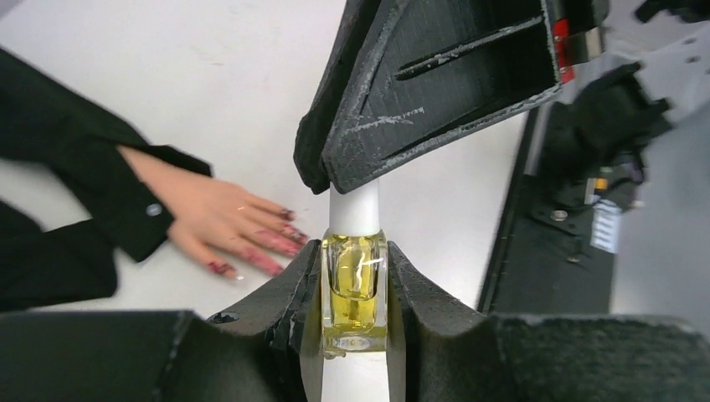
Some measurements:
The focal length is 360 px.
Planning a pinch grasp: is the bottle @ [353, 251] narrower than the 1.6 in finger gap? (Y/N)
Y
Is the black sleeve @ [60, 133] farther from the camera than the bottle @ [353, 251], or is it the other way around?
The black sleeve
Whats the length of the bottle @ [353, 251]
50 mm
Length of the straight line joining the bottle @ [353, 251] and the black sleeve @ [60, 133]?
391 mm
